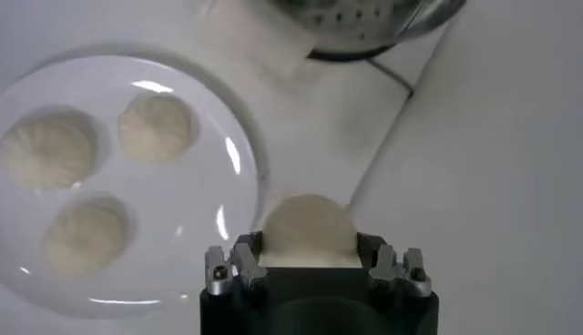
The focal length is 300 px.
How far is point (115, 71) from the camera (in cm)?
35.8
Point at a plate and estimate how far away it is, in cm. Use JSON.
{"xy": [187, 200], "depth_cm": 42.2}
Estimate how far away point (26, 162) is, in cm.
34.8
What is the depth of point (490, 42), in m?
0.47
